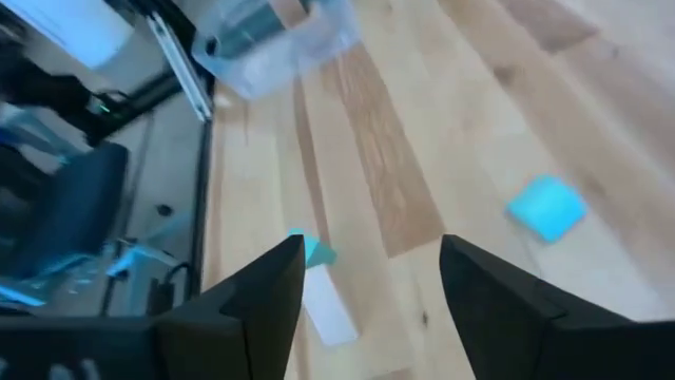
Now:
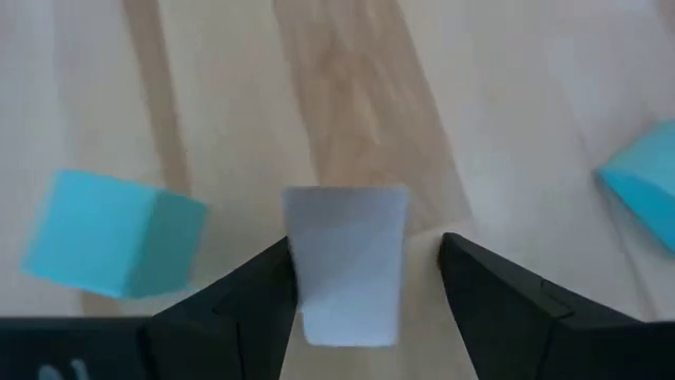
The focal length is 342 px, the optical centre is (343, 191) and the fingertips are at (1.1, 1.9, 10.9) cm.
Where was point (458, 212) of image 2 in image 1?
[440, 233]
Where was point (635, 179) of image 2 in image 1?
[524, 209]
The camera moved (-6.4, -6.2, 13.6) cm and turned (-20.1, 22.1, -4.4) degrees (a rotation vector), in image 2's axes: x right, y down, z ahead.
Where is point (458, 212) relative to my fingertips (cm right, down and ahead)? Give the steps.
Same point in image 1: (440, 233)
Lens distortion: small
With the camera's turn undone = (440, 233) rotated by (20.1, -22.1, 4.4) degrees = (306, 113)
Parallax in x = 306 - 458 = -152 px
Pixels from centre = 306 - 343 = -37 px
Depth = (focal length * move right - pixels from centre * move ahead) / parallax = (342 * (-6.4) - (-37) * 13.6) / (-152) = (-2188.8 - (-503.2)) / (-152) = -1685.6 / (-152) = 11.1 cm
Right of the camera = (x - centre x) * depth / focal length = (458 - 343) * 11.1 / 342 = 3.7 cm
Down from the camera = (y - centre y) * depth / focal length = (212 - 191) * 11.1 / 342 = 0.7 cm
From the fingertips = (right, down, depth) - fingertips = (3.7, 0.7, 11.1) - (1.1, 1.9, 10.9) = (2.6, -1.2, 0.2) cm
Is that point where the fingertips would close? maybe
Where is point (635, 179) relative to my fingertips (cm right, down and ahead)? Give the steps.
Same point in image 1: (524, 209)
Lens distortion: small
With the camera's turn undone = (524, 209) rotated by (20.1, -22.1, 4.4) degrees = (383, 98)
Parallax in x = 383 - 635 = -252 px
Pixels from centre = 383 - 343 = 40 px
Depth = (focal length * move right - pixels from centre * move ahead) / parallax = (342 * (-6.4) - 40 * 13.6) / (-252) = (-2188.8 - 544) / (-252) = -2732.8 / (-252) = 10.8 cm
Right of the camera = (x - centre x) * depth / focal length = (635 - 343) * 10.8 / 342 = 9.2 cm
Down from the camera = (y - centre y) * depth / focal length = (179 - 191) * 10.8 / 342 = -0.4 cm
From the fingertips = (right, down, depth) - fingertips = (9.2, -0.4, 10.8) - (1.1, 1.9, 10.9) = (8.1, -2.3, -0.1) cm
Is that point where the fingertips would close? no
